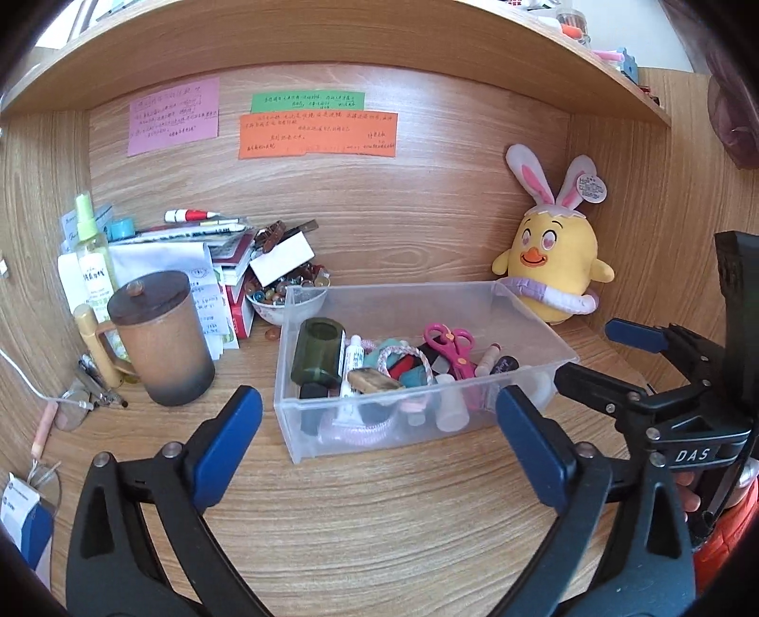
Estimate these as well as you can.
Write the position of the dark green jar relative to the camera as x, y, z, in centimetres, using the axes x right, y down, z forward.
(-4.8, 4.3, 21.8)
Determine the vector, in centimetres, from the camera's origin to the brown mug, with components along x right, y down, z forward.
(-18.3, 0.7, 18.4)
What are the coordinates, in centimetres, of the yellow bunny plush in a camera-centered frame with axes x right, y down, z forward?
(23.5, -6.1, 34.6)
